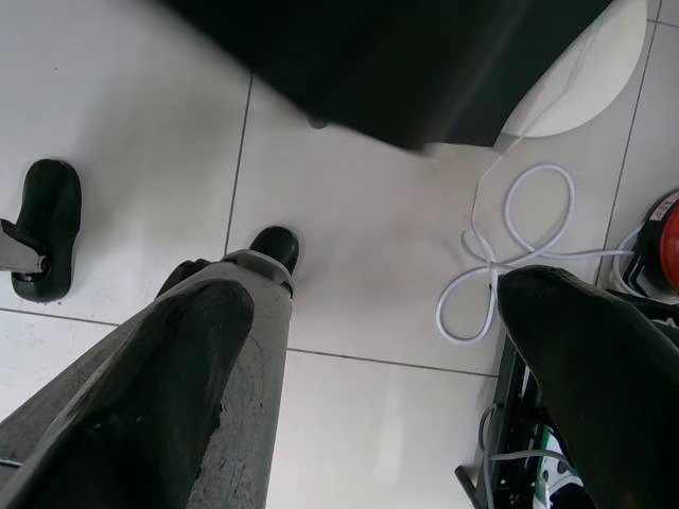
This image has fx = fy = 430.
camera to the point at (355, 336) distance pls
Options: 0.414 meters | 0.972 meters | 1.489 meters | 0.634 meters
0.634 meters
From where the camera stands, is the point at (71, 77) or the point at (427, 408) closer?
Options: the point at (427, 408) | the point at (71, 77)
the point at (71, 77)
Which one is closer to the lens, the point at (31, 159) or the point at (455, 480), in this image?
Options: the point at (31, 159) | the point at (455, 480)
the point at (31, 159)
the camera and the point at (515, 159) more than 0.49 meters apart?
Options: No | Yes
Yes
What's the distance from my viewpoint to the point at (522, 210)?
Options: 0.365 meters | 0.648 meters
0.648 meters
